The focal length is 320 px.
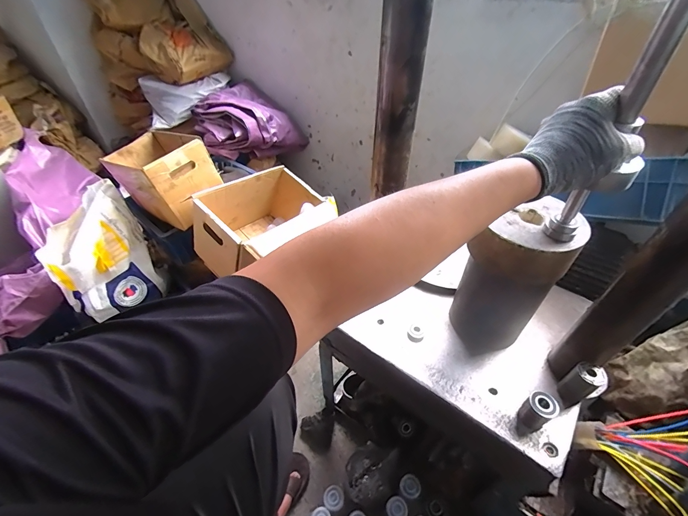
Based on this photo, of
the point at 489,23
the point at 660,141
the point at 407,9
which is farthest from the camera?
the point at 489,23

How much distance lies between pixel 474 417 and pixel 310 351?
630mm

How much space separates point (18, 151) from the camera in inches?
42.32

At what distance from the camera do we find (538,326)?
0.62m

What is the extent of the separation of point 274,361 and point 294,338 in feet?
0.07

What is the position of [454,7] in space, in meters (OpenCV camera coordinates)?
(0.286, -0.652, 0.832)

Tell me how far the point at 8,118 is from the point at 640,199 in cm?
176.3

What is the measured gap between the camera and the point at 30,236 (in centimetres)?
90.9

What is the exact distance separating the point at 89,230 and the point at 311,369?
719 mm

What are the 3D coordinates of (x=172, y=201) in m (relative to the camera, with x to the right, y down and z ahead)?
(-0.472, -0.154, 0.880)

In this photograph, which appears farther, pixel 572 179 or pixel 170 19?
pixel 170 19

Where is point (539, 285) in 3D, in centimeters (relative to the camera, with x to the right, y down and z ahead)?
(28.6, 4.0, 46.8)

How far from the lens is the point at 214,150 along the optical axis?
3.946ft

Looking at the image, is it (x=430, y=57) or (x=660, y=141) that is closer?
(x=660, y=141)

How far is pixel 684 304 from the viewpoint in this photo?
2.300 feet

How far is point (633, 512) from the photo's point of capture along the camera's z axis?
48.8 cm

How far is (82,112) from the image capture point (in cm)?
150.7

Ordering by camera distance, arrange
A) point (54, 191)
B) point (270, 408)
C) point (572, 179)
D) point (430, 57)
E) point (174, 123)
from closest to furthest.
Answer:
point (572, 179), point (270, 408), point (430, 57), point (54, 191), point (174, 123)

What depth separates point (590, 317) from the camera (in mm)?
473

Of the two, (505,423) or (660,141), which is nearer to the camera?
(505,423)

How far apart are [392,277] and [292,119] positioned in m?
1.31

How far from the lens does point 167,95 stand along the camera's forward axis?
1295 mm

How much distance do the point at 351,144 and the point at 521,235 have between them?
104.3 centimetres
